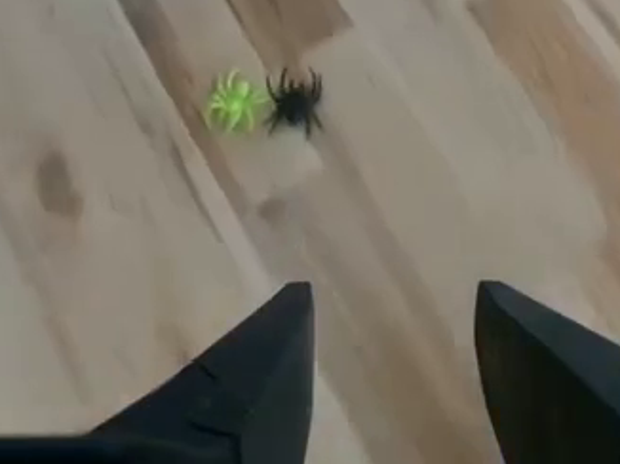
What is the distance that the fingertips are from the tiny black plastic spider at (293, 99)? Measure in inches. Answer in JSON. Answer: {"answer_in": 7.0}
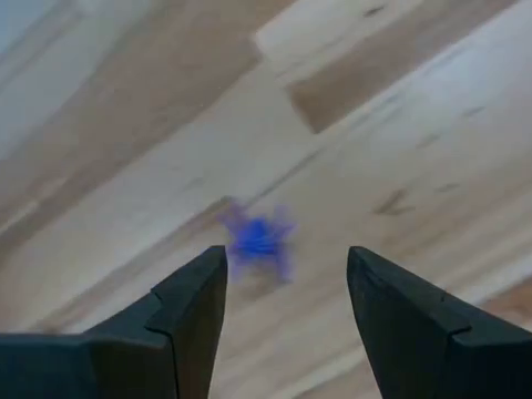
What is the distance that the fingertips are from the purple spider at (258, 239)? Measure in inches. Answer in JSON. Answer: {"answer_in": 1.5}
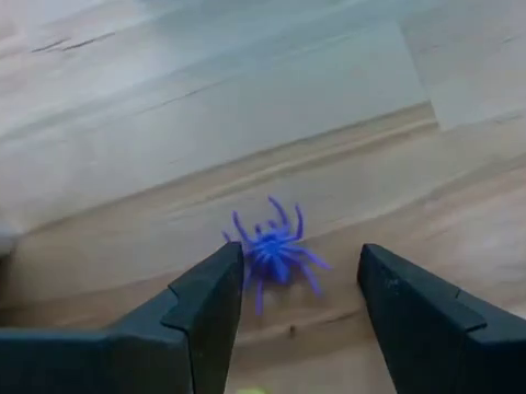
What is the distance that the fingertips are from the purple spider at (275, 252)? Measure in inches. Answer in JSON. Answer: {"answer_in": 0.4}
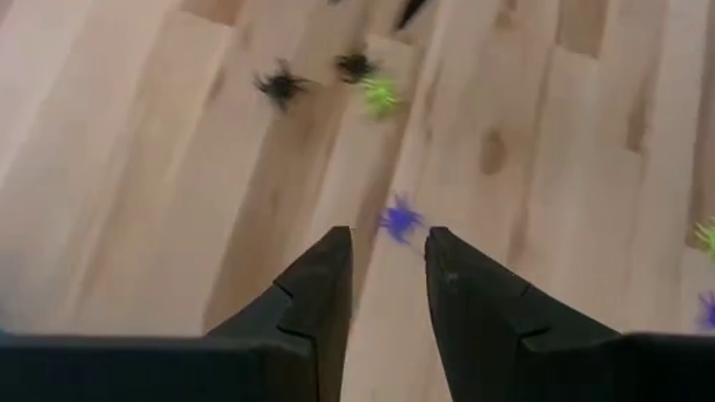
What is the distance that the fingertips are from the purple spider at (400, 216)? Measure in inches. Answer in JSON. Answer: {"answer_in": 7.3}
